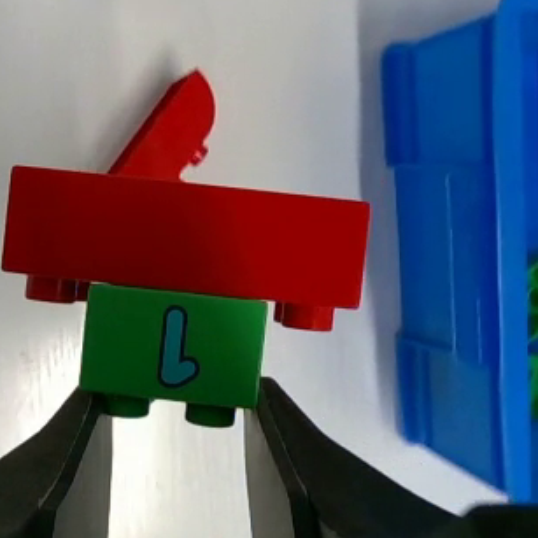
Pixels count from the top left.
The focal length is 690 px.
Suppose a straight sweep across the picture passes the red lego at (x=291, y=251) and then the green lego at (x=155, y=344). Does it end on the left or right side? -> Left
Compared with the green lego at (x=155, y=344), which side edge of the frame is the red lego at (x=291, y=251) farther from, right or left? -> Left
